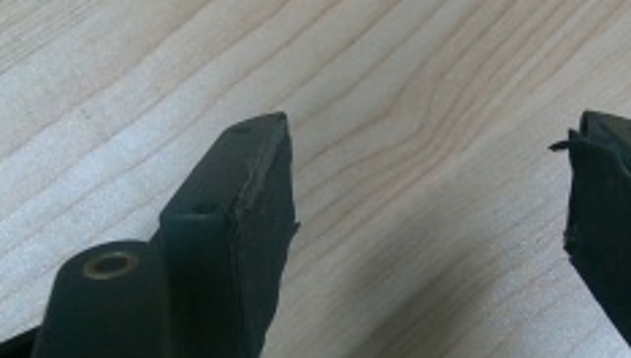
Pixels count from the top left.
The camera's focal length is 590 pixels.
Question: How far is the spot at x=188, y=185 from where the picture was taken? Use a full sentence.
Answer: In this image, the depth of the spot at x=188, y=185 is roughly 8.5 centimetres.

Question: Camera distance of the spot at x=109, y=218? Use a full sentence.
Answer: The photo places the spot at x=109, y=218 at a depth of 13.9 centimetres.

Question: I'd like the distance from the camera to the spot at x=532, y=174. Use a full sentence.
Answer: The camera sees the spot at x=532, y=174 at a depth of 13.3 centimetres.

